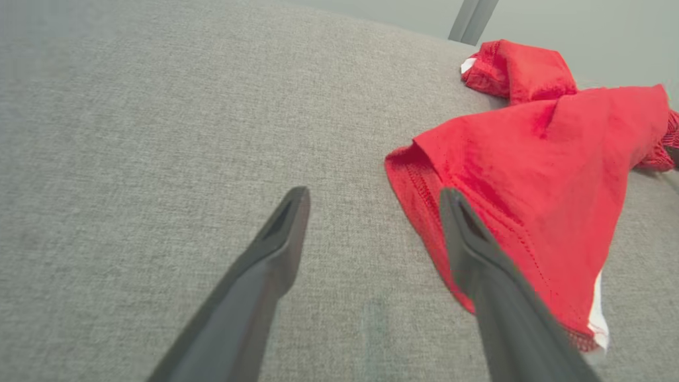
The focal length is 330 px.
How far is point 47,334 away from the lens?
0.377 feet

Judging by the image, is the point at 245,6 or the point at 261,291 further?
the point at 245,6

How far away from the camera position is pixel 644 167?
9.63 inches

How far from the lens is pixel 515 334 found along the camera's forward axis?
60mm

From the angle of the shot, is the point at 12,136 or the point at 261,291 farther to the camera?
the point at 12,136

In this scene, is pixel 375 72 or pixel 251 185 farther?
pixel 375 72

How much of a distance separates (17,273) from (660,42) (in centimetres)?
110.3

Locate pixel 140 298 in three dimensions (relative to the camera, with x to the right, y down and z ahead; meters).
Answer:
(-0.075, 0.041, 0.127)

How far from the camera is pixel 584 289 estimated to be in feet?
0.520

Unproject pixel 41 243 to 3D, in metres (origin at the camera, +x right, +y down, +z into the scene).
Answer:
(-0.118, 0.021, 0.131)

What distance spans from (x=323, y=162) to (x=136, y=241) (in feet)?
0.311

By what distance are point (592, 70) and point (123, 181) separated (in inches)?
37.78

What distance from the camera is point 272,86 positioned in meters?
0.220

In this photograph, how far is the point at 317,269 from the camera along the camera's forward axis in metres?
0.145

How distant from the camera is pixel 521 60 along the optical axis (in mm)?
249

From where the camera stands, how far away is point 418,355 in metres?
0.132

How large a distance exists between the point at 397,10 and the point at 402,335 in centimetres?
65.2

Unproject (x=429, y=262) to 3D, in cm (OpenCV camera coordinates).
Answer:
(4.5, 3.5, 15.7)

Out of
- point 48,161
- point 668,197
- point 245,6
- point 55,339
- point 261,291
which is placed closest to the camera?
point 261,291

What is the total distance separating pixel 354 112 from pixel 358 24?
0.177 metres

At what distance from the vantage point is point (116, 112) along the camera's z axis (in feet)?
0.594

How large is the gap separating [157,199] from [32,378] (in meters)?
0.075

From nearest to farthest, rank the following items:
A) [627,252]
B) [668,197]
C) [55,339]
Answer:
[55,339]
[627,252]
[668,197]
